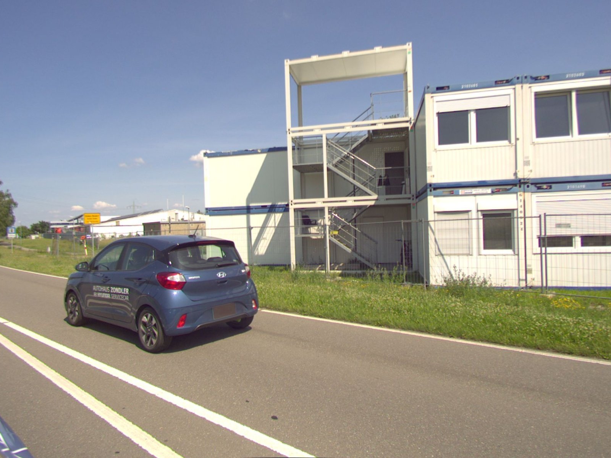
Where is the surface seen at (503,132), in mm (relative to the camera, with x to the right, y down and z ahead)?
(5797, -2755, 11370)

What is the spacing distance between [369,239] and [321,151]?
4.45 meters

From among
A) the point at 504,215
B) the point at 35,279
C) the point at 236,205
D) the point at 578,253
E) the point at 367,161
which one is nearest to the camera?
the point at 578,253

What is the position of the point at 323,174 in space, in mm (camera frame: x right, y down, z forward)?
(703, -2081, 14972)

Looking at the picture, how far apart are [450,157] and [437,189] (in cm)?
89

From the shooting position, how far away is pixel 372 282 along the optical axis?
31.7 ft

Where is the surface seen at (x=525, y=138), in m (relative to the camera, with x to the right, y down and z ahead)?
(5.81, -2.33, 10.30)

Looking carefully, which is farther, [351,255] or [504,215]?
[351,255]

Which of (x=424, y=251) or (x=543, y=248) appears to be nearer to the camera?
(x=543, y=248)

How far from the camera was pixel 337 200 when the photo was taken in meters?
14.9

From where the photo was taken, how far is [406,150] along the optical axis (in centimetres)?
1621

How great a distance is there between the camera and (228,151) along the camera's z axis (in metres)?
18.3

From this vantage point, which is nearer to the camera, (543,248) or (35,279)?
(543,248)

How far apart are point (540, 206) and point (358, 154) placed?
27.3 feet

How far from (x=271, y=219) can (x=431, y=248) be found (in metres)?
8.92

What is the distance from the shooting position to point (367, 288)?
8.94 metres

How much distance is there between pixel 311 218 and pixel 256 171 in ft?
11.4

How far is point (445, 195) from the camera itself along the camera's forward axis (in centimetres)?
1072

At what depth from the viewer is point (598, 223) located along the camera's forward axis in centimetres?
1004

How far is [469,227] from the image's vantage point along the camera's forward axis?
10.6 meters

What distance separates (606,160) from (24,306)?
14.2 metres

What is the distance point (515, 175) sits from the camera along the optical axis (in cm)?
1038

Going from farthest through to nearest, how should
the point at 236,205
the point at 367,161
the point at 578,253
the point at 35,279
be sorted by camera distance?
the point at 236,205 → the point at 367,161 → the point at 35,279 → the point at 578,253
